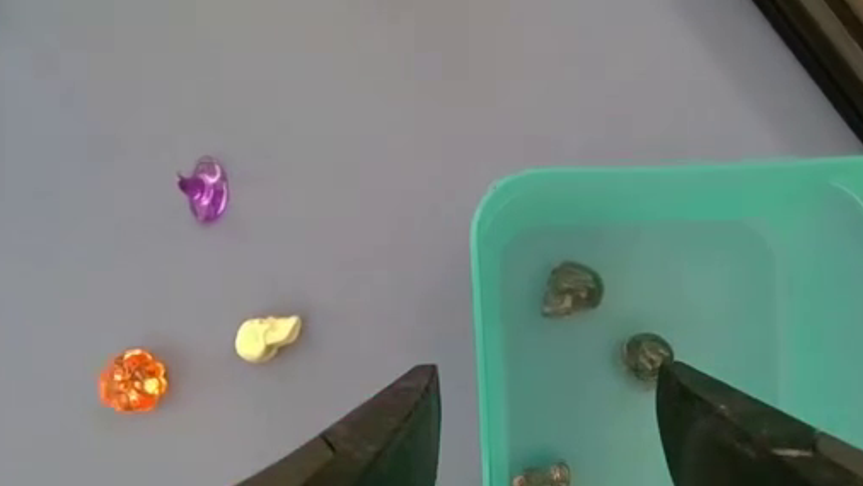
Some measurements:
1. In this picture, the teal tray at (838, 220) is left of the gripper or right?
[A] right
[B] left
A
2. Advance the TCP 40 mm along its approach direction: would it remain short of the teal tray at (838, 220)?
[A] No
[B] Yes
B
